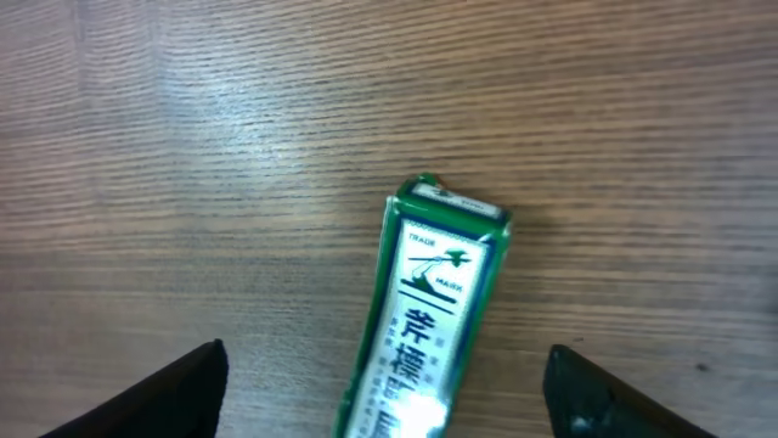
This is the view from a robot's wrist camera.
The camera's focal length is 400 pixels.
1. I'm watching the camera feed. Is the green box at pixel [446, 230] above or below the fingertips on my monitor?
above
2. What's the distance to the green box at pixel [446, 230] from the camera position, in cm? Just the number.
10.2
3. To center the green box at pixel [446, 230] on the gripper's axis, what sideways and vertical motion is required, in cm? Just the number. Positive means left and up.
-1.6, +2.6
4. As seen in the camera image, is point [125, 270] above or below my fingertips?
above
